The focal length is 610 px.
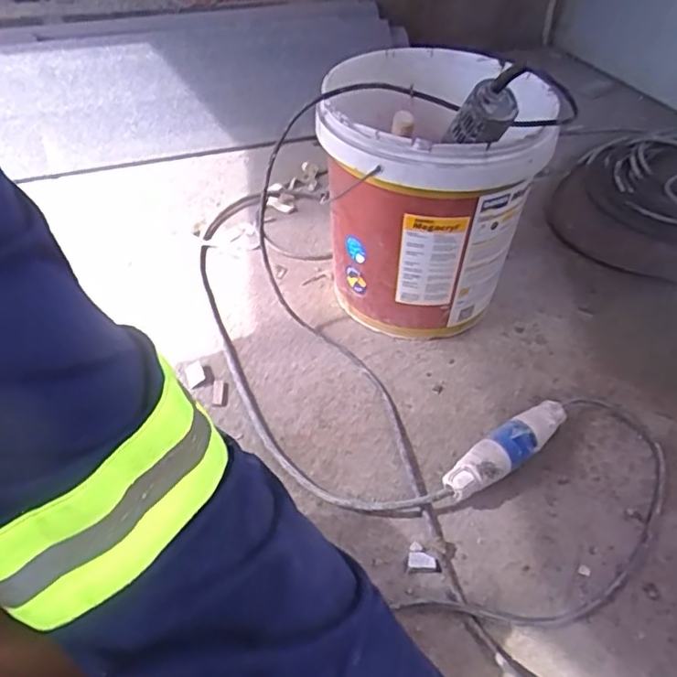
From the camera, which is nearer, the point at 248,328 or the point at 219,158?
the point at 248,328

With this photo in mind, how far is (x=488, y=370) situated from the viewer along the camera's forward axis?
87.3 centimetres

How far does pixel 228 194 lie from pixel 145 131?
232 millimetres

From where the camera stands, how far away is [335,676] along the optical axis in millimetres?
235

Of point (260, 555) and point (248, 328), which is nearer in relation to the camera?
point (260, 555)

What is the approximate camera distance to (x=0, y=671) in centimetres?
24.0

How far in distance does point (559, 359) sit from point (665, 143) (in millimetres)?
798

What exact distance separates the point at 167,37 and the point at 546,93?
2.901ft

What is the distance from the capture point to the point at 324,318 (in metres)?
0.938

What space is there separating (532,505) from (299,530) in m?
0.525

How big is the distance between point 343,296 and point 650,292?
517 millimetres

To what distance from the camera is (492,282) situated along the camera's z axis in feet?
2.918

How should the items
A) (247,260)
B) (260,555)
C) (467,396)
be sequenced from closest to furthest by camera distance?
1. (260,555)
2. (467,396)
3. (247,260)

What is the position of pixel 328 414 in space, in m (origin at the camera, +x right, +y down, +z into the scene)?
(-0.013, 0.101, 0.810)

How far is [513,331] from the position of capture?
92.6cm

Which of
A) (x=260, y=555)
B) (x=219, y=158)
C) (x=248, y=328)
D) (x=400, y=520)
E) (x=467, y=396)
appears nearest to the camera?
(x=260, y=555)

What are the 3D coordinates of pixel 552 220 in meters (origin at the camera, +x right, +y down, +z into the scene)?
(0.380, -0.209, 1.088)

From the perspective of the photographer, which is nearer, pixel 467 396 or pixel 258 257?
pixel 467 396

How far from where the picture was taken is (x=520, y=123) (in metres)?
0.735

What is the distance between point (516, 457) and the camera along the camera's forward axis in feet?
2.349

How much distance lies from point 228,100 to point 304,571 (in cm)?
123.9

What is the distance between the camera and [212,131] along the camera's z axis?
1279 mm

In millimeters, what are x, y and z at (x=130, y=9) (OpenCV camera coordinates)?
(-473, -747, 1388)
